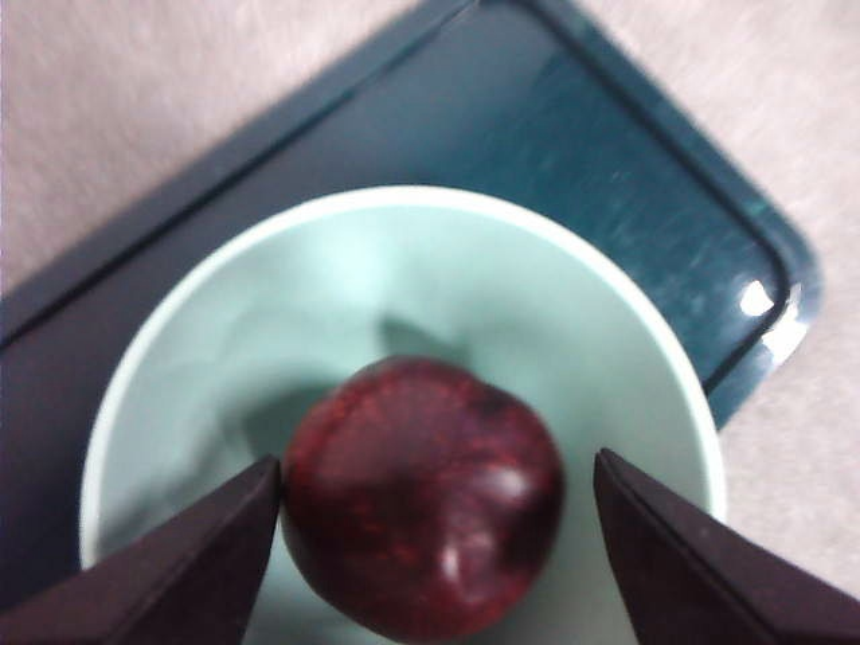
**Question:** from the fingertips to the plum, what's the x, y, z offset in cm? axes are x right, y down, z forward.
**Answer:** [-0.4, -0.2, -2.6]

